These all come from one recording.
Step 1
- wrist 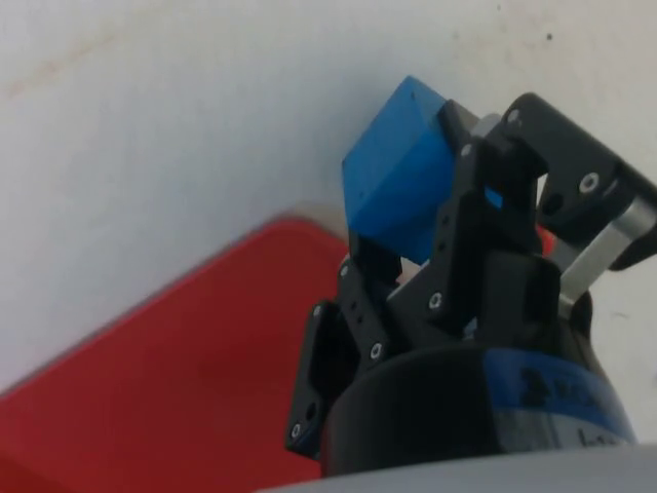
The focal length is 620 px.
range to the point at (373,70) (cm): 32
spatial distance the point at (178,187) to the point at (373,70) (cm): 13
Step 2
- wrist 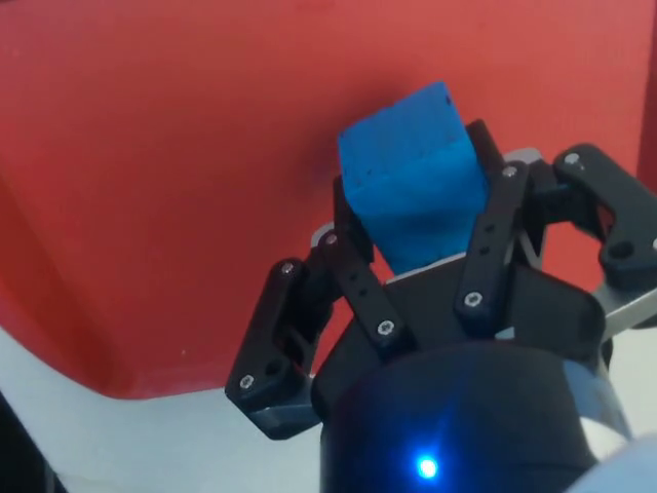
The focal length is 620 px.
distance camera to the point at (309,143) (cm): 32
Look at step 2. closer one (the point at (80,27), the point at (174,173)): point at (80,27)
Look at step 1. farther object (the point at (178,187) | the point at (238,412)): point at (238,412)
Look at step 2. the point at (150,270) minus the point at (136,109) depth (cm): 6
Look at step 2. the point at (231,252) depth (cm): 36
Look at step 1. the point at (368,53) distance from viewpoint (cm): 31
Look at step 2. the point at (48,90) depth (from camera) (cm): 30
